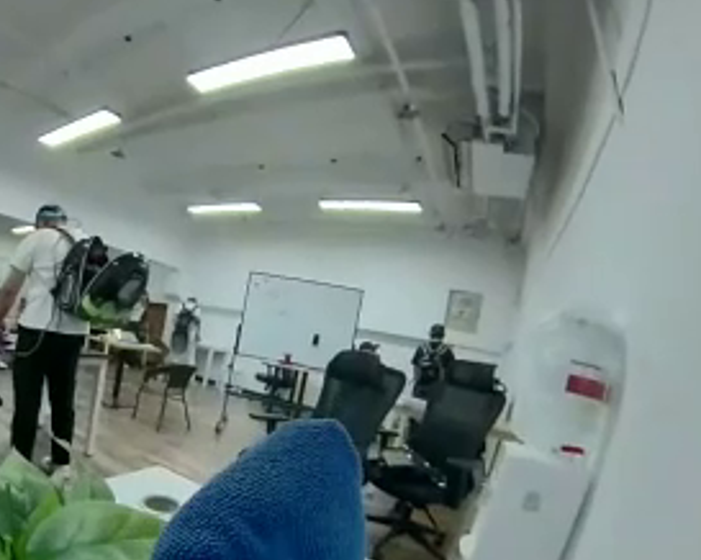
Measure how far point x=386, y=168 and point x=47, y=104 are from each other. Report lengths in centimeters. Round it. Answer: 408
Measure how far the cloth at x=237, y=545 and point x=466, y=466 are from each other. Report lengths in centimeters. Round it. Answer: 216
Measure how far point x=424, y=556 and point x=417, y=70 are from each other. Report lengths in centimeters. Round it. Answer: 356
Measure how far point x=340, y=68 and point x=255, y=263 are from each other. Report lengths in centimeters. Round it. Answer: 306
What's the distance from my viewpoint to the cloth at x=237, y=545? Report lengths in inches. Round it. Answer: 3
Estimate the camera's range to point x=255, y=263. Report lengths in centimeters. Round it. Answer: 568
